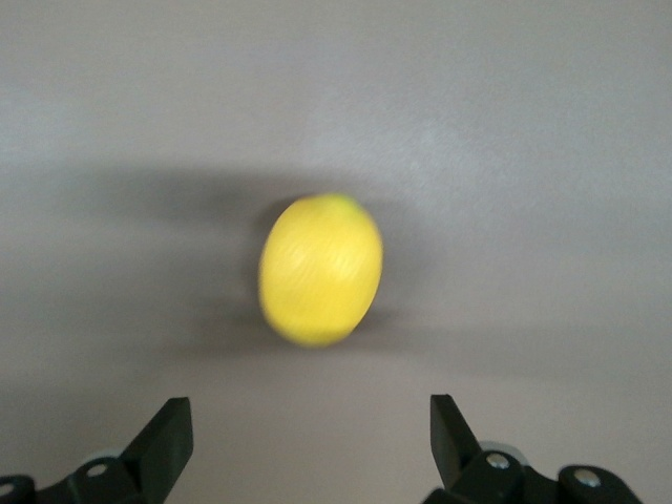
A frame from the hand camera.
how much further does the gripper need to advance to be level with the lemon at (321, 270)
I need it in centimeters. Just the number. 2.8
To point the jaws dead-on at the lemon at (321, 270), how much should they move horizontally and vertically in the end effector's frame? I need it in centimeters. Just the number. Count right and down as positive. [0.3, -4.9]
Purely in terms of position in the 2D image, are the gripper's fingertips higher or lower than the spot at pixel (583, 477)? higher
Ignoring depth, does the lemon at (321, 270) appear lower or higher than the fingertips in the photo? higher
